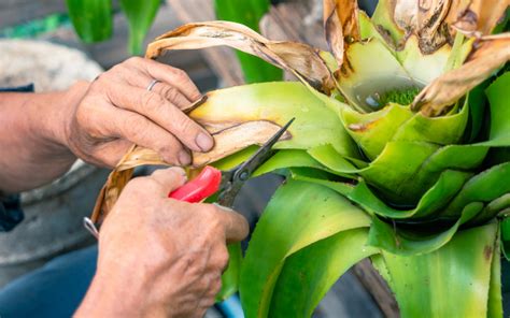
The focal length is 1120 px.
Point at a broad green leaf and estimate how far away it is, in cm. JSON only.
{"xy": [281, 114], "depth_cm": 86.1}
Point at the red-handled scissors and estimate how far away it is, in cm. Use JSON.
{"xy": [216, 181], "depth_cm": 84.6}
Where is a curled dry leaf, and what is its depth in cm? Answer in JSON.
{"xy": [223, 148], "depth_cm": 88.0}
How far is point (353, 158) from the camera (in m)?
0.837
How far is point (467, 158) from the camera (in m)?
0.796
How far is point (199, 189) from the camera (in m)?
0.843
